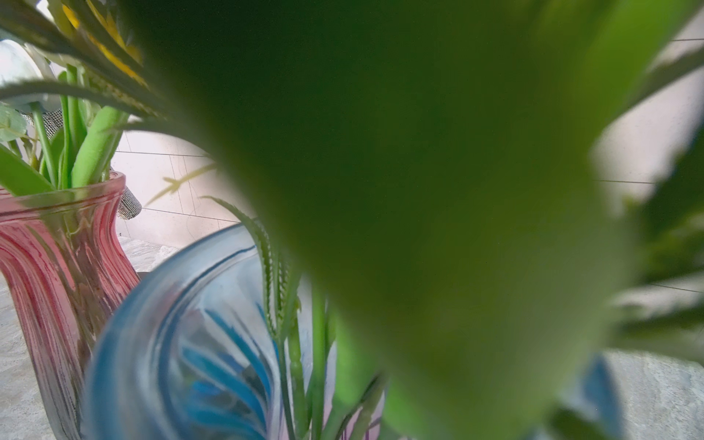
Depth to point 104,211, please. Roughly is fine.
Approx. 21 centimeters.
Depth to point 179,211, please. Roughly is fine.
Approx. 55 centimeters.
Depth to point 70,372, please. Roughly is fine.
Approx. 20 centimeters.
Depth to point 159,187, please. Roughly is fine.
Approx. 54 centimeters.
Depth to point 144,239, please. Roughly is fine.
Approx. 58 centimeters.
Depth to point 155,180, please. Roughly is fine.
Approx. 53 centimeters.
